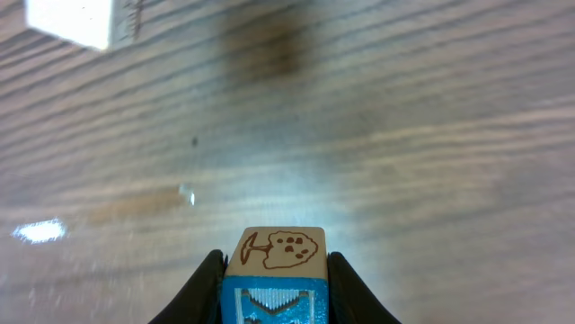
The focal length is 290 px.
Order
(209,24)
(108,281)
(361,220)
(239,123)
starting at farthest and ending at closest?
(108,281) > (361,220) > (239,123) > (209,24)

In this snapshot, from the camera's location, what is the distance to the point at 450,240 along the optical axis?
0.22 metres

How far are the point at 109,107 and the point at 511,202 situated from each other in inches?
10.56

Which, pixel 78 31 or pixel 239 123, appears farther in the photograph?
pixel 239 123

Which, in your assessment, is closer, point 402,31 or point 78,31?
point 78,31

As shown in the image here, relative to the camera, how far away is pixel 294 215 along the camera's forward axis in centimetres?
20.3

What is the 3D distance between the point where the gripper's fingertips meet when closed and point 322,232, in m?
0.02

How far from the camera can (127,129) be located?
6.63 inches

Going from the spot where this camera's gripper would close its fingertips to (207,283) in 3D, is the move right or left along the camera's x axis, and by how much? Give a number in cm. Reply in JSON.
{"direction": "left", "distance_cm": 1.9}

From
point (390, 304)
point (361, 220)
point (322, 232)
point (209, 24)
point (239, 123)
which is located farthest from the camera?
point (390, 304)

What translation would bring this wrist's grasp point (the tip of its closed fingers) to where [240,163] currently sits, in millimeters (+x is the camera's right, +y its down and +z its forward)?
(-27, -33, 87)

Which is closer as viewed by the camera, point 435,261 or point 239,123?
point 239,123

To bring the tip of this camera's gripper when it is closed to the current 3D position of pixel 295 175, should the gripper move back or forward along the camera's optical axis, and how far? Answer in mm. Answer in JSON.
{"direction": "forward", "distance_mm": 93}

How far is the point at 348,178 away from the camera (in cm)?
19.0

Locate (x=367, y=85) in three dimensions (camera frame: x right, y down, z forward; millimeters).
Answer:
(46, -41, 161)

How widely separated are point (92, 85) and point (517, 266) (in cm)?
33.1

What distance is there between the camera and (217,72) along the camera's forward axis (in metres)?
0.15

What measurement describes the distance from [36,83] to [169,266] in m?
0.15

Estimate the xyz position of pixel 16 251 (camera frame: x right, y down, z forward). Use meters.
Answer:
(-0.195, 0.066, 0.211)

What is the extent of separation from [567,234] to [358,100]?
0.667 ft

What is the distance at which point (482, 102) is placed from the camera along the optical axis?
167 millimetres

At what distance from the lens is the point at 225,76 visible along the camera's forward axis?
0.16 meters

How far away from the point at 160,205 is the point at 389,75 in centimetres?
16.4

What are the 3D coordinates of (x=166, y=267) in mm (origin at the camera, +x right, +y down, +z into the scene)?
(-91, 83, 224)

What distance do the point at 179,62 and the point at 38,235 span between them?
0.547 ft

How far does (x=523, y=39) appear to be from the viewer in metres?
0.15

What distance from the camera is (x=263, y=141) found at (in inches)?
6.90
